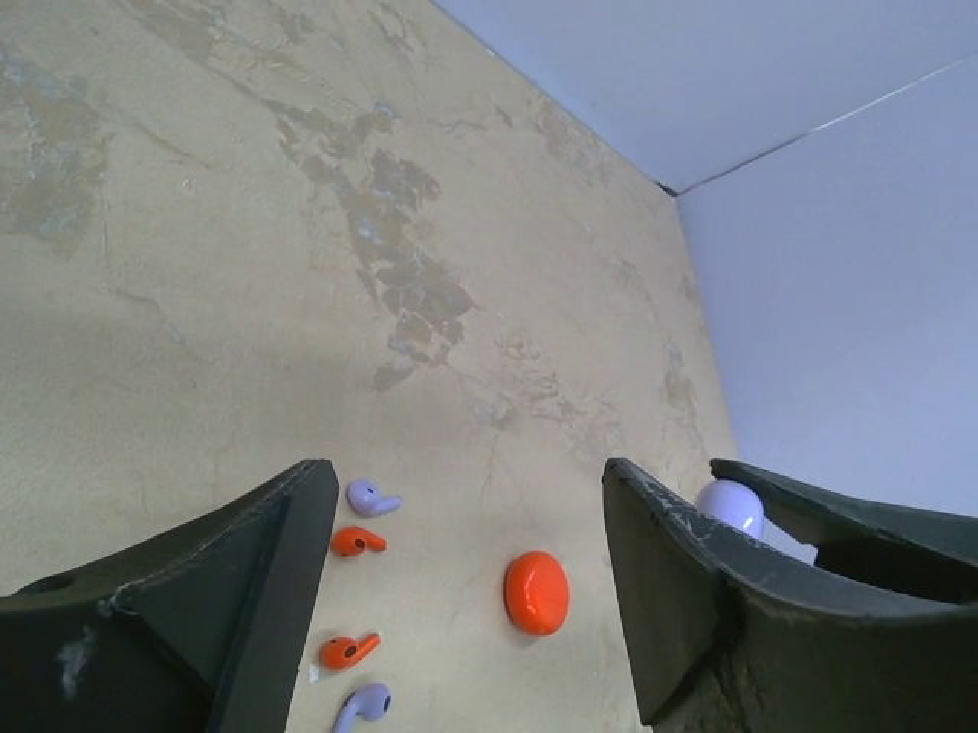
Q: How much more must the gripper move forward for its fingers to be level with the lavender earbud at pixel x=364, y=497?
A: 6.8 centimetres
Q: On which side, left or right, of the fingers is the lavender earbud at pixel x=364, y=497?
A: left
